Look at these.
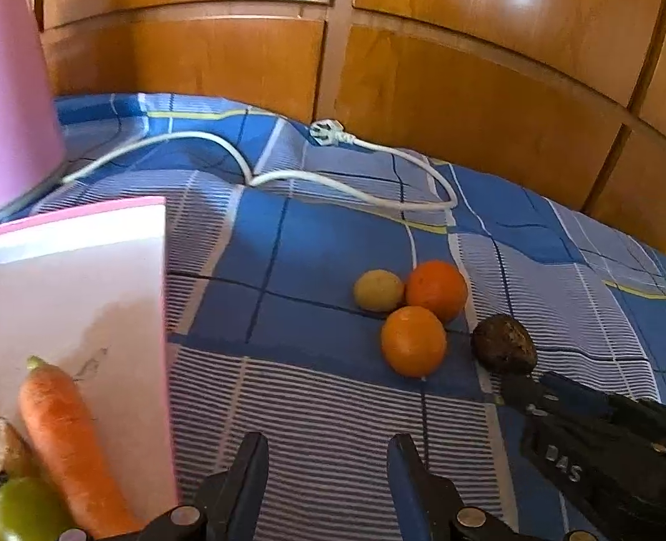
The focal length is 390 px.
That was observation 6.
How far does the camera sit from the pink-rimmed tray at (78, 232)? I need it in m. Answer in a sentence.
The pink-rimmed tray at (78, 232) sits 0.212 metres from the camera.
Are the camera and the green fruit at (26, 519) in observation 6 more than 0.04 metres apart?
Yes
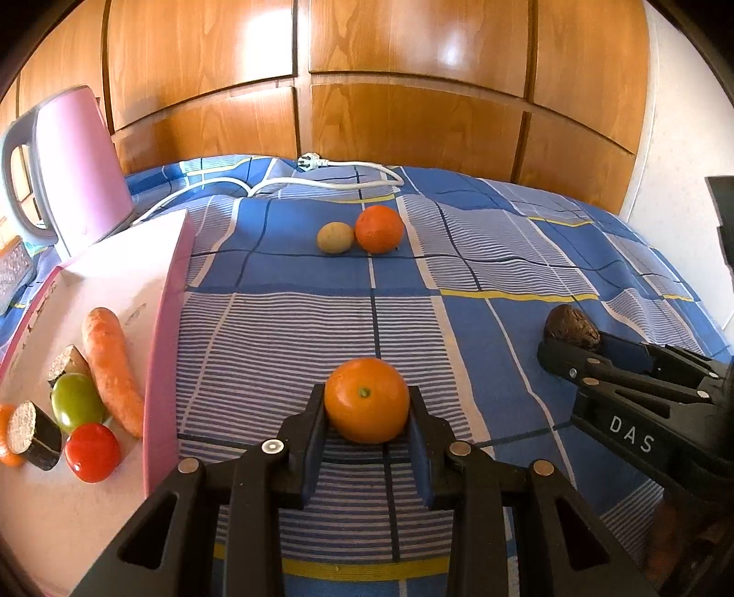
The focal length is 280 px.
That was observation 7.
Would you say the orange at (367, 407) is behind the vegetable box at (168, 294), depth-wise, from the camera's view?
No
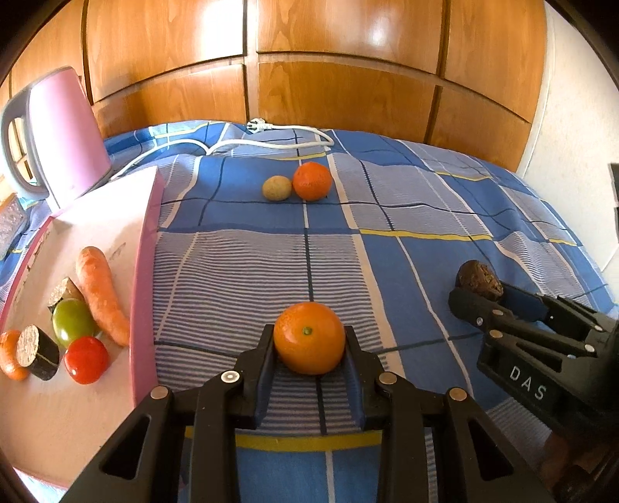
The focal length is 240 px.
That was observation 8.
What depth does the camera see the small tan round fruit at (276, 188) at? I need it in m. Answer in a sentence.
The range from the camera to the small tan round fruit at (276, 188) is 0.212 metres.
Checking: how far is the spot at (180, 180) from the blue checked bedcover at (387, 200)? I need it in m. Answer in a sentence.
Going straight from the spot at (180, 180) to the blue checked bedcover at (387, 200) covers 0.240 metres.
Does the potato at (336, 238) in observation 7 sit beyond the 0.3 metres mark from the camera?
No
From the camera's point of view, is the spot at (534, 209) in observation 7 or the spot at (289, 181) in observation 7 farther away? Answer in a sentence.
Of the spot at (289, 181) in observation 7 and the spot at (534, 209) in observation 7, the more distant from the viewpoint is the spot at (534, 209) in observation 7.
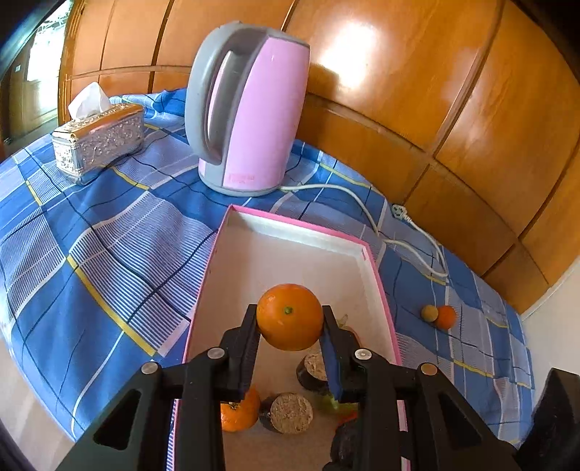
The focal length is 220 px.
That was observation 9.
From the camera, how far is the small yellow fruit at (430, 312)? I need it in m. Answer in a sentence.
In camera coordinates, the small yellow fruit at (430, 312) has a depth of 0.266 metres.
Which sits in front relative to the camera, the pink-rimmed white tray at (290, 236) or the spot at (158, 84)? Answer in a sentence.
In this photo, of the pink-rimmed white tray at (290, 236) and the spot at (158, 84), the one closer to the camera is the pink-rimmed white tray at (290, 236).
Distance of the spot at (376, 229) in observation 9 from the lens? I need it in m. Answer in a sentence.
Relative to the camera, the spot at (376, 229) in observation 9 sits at a depth of 0.372 metres.
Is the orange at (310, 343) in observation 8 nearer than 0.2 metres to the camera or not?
Yes
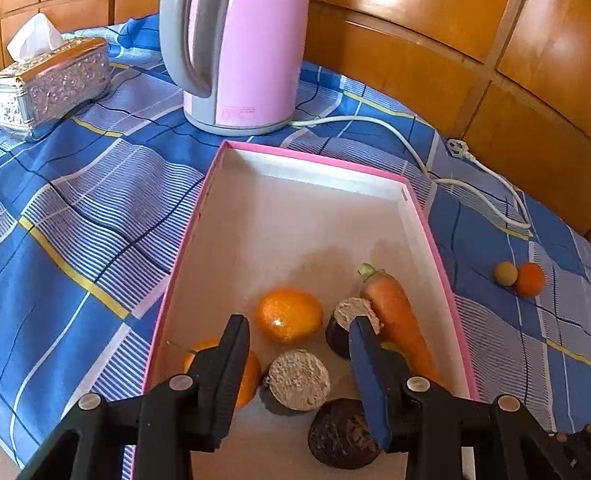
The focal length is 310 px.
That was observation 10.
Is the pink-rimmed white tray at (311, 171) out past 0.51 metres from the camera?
No
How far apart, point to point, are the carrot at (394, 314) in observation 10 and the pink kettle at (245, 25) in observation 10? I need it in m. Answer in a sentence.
The pink kettle at (245, 25) in observation 10 lies at a distance from the carrot at (394, 314) in observation 10 of about 0.281 metres.
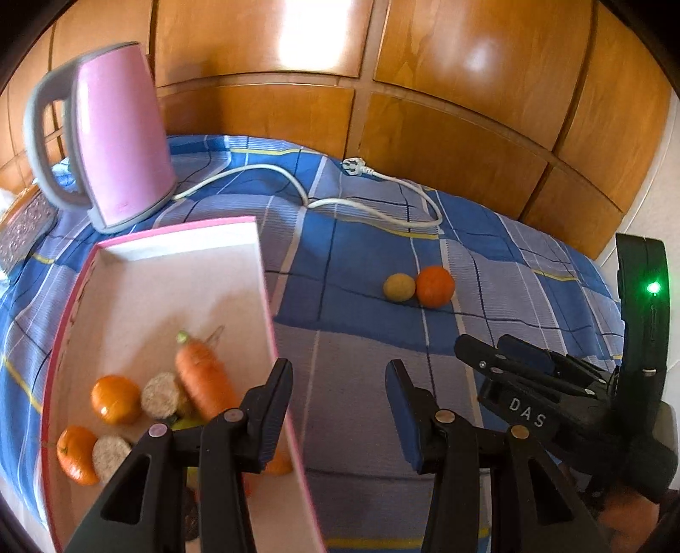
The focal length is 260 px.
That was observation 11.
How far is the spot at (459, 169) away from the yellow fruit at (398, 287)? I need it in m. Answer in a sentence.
Taking depth into account, the spot at (459, 169) and the yellow fruit at (398, 287) are 0.313 metres apart.
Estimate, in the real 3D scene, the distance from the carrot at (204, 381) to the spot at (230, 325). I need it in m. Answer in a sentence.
The real-world distance between the carrot at (204, 381) and the spot at (230, 325) is approximately 0.061 metres.
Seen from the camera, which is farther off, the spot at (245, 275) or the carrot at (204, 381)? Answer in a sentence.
Looking at the spot at (245, 275) and the carrot at (204, 381), the one further back is the spot at (245, 275).
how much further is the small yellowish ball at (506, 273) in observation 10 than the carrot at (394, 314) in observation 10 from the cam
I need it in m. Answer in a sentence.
Subtracting the depth of the carrot at (394, 314) in observation 10 from that of the small yellowish ball at (506, 273) in observation 10 gives 0.084 metres.
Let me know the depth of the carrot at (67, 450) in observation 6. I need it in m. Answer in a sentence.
In camera coordinates, the carrot at (67, 450) in observation 6 has a depth of 0.101 metres.
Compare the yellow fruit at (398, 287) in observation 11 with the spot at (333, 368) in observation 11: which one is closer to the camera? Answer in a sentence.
Of the yellow fruit at (398, 287) in observation 11 and the spot at (333, 368) in observation 11, the shallower in depth is the spot at (333, 368) in observation 11.
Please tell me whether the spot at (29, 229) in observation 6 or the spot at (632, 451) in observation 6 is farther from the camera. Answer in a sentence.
Between the spot at (29, 229) in observation 6 and the spot at (632, 451) in observation 6, the object deeper in the scene is the spot at (29, 229) in observation 6.
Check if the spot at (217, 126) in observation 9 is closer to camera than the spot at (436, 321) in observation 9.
Yes
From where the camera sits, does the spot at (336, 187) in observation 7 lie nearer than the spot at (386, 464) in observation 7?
No
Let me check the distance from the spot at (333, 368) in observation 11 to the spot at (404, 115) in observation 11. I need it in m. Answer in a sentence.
The estimated distance from the spot at (404, 115) in observation 11 to the spot at (333, 368) in observation 11 is 0.381 metres.
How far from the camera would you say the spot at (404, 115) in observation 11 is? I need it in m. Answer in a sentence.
The distance from the camera to the spot at (404, 115) in observation 11 comes out to 0.329 metres.
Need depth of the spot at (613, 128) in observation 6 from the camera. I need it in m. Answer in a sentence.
The camera is separated from the spot at (613, 128) in observation 6 by 0.379 metres.
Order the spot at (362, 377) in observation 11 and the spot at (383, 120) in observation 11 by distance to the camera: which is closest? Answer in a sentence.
Comparing the spot at (362, 377) in observation 11 and the spot at (383, 120) in observation 11, the smaller distance from the camera belongs to the spot at (362, 377) in observation 11.
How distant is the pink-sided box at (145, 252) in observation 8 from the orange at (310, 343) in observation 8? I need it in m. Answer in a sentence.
Measured in 3D, the distance from the orange at (310, 343) in observation 8 to the pink-sided box at (145, 252) in observation 8 is 0.126 metres.
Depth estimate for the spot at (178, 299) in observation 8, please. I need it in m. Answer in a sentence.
The camera depth at the spot at (178, 299) in observation 8 is 0.135 metres.
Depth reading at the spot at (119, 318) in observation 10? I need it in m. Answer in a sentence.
The camera is separated from the spot at (119, 318) in observation 10 by 0.165 metres.
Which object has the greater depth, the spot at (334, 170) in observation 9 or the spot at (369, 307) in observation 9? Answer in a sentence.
Of the spot at (334, 170) in observation 9 and the spot at (369, 307) in observation 9, the one farther from the camera is the spot at (334, 170) in observation 9.
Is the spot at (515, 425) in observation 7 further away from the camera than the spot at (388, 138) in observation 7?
No
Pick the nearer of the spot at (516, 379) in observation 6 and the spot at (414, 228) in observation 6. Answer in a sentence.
Of the two, the spot at (516, 379) in observation 6 and the spot at (414, 228) in observation 6, the one nearest the camera is the spot at (516, 379) in observation 6.
